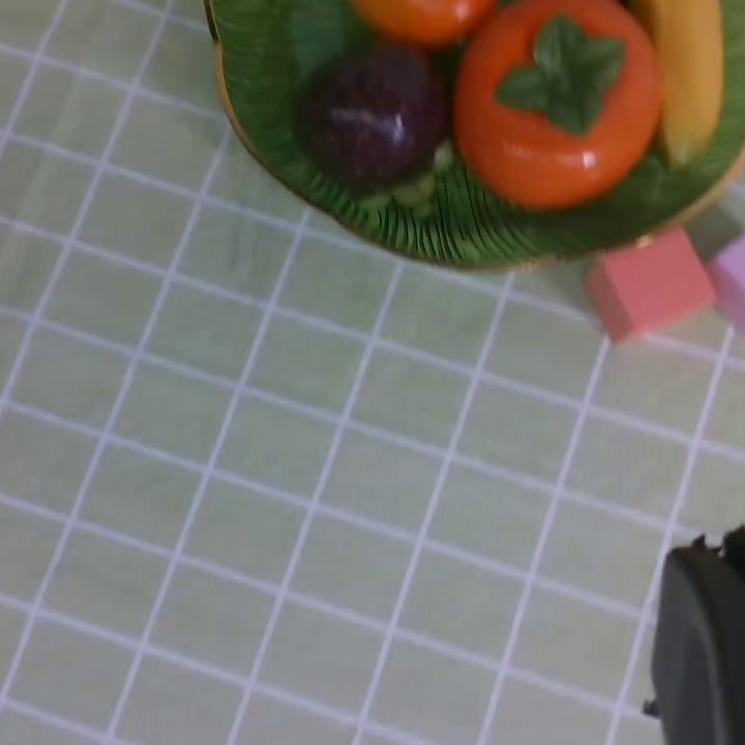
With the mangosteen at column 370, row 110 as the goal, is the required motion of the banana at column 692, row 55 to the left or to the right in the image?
Left.
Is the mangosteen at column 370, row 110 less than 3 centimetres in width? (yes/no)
No.
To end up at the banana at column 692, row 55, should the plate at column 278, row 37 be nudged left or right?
Right.
